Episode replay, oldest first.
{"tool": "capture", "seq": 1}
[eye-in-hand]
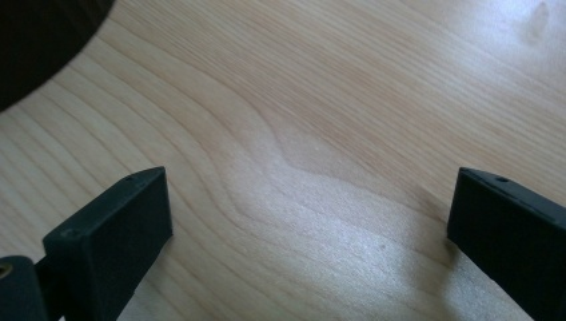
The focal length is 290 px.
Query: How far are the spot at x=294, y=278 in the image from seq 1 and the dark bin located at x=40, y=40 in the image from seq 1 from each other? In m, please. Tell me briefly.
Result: ~0.135 m
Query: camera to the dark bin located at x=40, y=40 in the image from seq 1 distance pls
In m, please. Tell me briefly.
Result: About 0.116 m.
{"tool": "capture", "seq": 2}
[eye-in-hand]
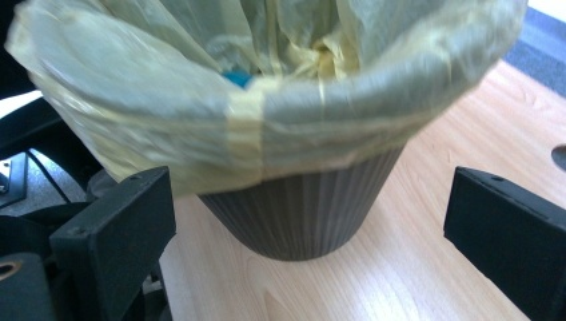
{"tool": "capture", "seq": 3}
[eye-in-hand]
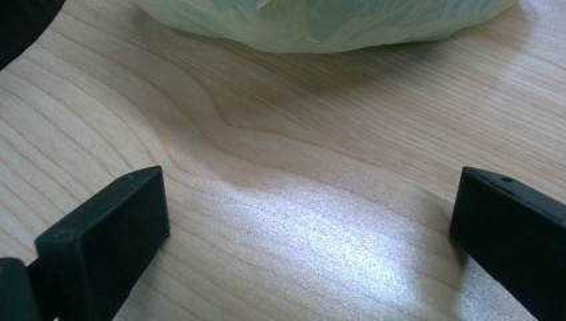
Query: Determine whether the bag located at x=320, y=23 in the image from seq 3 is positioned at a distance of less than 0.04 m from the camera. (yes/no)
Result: no
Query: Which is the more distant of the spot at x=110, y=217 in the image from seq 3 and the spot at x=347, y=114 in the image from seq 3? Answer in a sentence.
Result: The spot at x=347, y=114 in the image from seq 3 lies farther out.
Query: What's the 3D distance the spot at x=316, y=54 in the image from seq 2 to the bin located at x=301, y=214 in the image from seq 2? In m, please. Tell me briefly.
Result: About 0.157 m.
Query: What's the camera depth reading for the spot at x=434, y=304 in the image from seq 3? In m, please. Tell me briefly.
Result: 0.089 m.
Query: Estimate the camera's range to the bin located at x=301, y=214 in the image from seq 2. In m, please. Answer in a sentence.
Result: I'd say 0.200 m.
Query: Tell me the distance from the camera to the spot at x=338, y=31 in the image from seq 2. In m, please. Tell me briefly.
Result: 0.258 m or so.
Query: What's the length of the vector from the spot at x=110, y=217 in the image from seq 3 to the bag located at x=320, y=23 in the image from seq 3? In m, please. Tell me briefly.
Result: Best guess: 0.078 m.
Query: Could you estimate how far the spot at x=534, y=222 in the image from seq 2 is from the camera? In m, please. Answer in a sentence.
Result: It's roughly 0.061 m from the lens.
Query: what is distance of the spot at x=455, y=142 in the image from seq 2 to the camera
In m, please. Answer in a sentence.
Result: The depth is 0.395 m.
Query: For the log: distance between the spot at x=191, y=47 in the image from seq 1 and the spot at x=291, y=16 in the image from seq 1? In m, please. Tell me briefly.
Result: Close to 0.050 m.
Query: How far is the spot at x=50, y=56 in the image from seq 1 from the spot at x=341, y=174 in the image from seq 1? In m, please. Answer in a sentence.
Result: It comes to 0.130 m.
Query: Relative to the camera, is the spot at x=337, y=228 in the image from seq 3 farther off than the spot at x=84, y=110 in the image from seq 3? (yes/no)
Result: no
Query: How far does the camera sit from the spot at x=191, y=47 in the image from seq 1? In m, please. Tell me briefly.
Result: Approximately 0.133 m.
